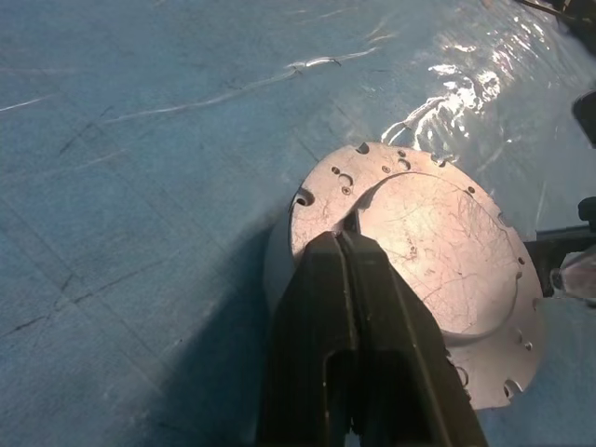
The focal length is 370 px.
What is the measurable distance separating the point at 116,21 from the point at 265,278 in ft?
0.442

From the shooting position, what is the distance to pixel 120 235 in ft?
0.381

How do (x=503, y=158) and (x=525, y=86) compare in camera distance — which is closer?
(x=503, y=158)

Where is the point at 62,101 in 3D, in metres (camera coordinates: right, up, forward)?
(-0.085, 0.044, 0.131)

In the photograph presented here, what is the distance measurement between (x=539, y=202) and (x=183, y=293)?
258 mm

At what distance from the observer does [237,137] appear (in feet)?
0.524

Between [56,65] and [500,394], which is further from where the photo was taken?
[56,65]

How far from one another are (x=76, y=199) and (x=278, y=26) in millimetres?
164

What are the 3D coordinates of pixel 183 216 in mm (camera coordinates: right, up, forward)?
(-40, 2, 129)

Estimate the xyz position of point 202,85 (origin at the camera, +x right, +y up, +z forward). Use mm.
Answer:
(-43, 63, 166)

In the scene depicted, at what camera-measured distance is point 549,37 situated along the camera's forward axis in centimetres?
53.2

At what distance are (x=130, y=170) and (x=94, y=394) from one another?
0.073 meters

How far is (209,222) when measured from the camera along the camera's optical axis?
0.133 m

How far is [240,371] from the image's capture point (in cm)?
11.2

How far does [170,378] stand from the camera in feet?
0.337

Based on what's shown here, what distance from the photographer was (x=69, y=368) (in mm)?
93

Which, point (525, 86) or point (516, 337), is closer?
point (516, 337)

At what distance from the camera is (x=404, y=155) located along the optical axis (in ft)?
0.467

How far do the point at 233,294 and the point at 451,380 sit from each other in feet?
0.264

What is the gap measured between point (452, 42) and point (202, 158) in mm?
303

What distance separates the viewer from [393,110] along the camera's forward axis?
0.759 ft

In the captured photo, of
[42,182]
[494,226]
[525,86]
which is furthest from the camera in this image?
[525,86]

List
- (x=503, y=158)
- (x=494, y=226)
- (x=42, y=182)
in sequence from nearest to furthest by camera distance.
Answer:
(x=42, y=182), (x=494, y=226), (x=503, y=158)
